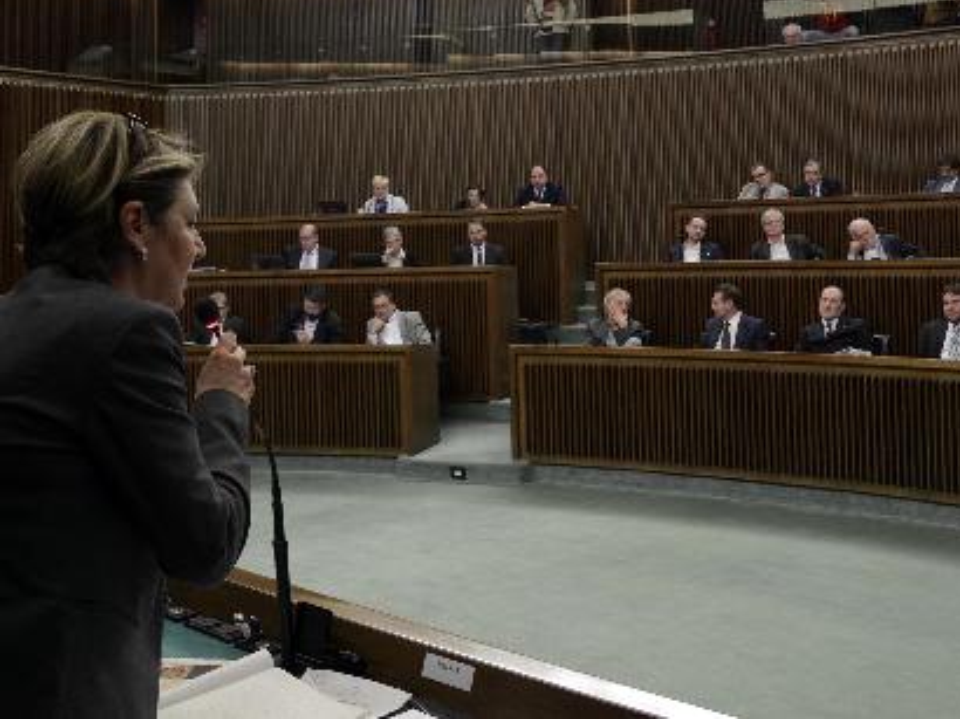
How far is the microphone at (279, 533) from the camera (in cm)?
140.1
